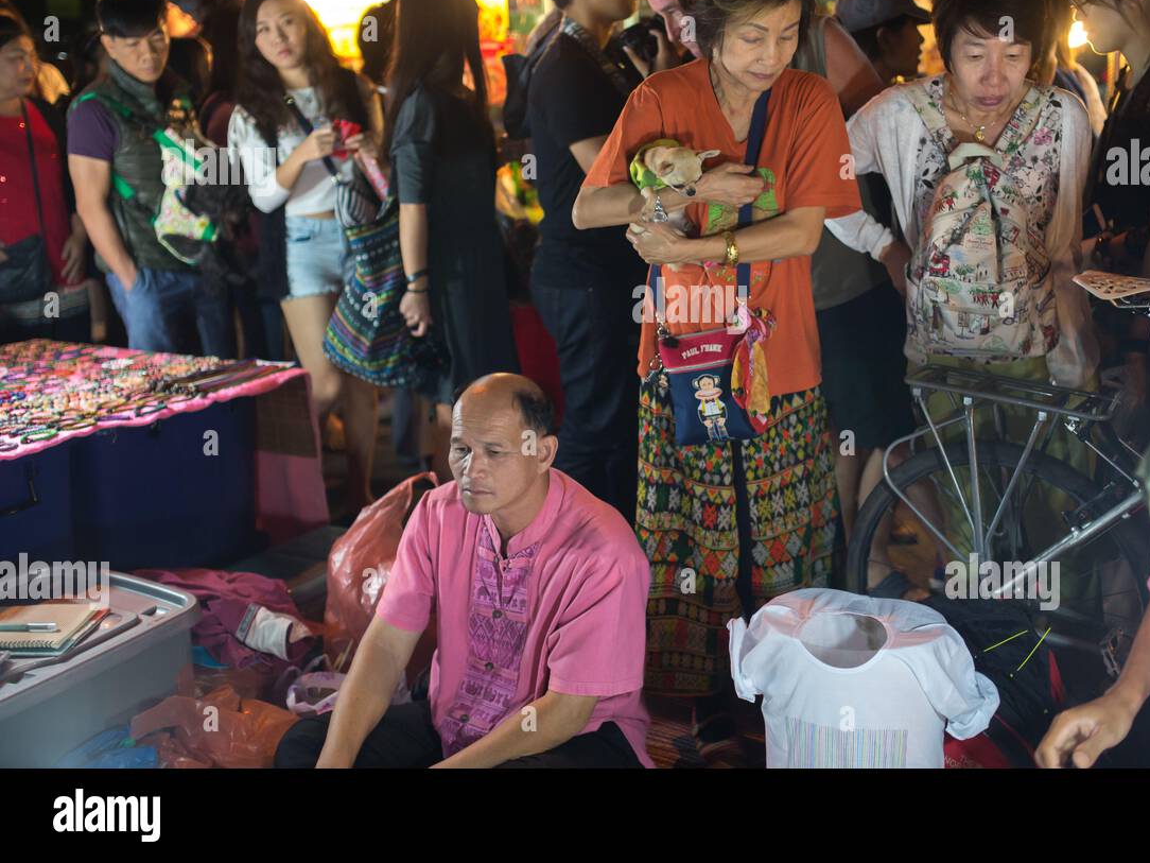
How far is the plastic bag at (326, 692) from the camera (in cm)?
311.9
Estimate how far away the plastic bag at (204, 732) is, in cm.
281.4
